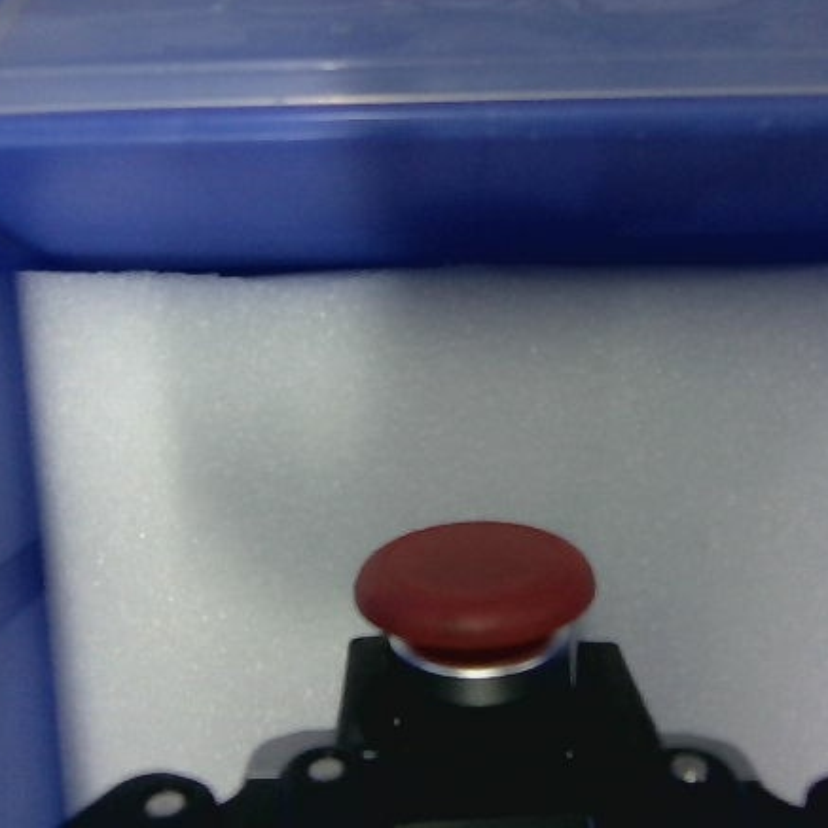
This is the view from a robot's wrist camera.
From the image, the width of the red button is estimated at 1.5 in.
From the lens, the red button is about 5.3 in away.
